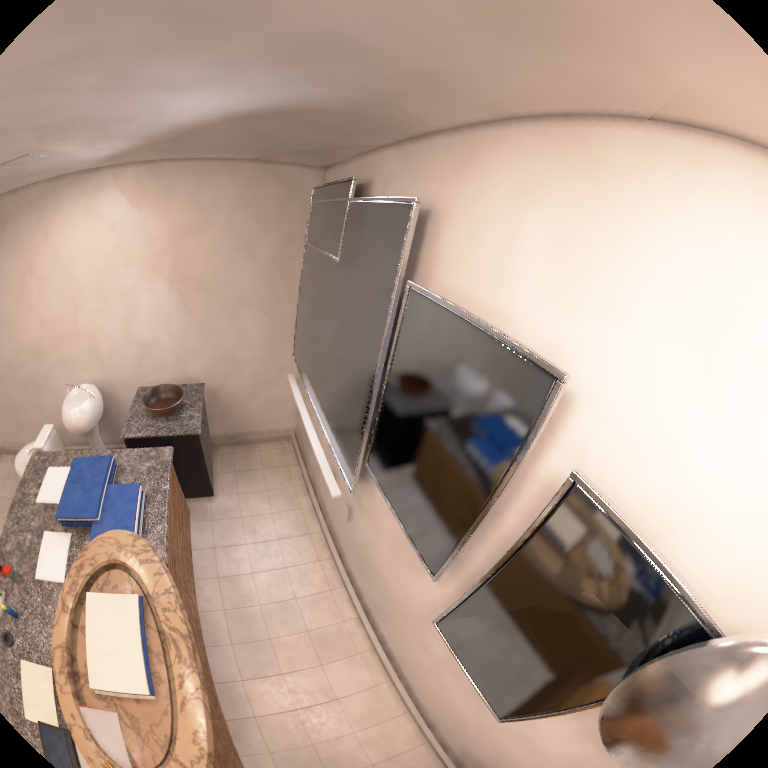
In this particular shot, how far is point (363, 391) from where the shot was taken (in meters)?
1.418

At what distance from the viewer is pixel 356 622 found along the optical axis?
186.8 centimetres

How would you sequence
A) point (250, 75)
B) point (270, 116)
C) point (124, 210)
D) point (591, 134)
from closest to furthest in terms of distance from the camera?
1. point (591, 134)
2. point (250, 75)
3. point (270, 116)
4. point (124, 210)

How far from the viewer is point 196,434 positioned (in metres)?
2.151

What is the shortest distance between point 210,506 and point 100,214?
9.469 ft

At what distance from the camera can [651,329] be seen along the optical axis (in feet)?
1.423

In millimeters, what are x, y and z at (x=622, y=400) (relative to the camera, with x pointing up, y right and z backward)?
(-35, 503, -505)

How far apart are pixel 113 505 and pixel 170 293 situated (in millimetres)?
1836

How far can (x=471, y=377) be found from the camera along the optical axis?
30.82 inches

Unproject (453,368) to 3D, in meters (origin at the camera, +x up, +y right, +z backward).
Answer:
(0.044, 0.197, -0.846)

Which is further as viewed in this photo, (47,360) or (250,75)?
(47,360)

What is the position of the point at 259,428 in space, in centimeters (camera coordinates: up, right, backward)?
(-52.5, -146.9, -336.7)

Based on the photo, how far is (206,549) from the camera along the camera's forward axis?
2.068m

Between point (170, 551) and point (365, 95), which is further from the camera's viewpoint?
point (170, 551)

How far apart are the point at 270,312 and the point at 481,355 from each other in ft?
8.114

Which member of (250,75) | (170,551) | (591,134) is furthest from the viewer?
(170,551)

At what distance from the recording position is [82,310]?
5.821 feet

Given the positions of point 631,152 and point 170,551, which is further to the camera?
point 170,551

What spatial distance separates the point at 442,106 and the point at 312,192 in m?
1.885

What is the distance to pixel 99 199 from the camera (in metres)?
1.401

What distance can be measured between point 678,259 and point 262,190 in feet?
9.022

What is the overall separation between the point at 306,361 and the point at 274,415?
4.152 feet

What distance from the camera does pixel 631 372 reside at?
483 mm
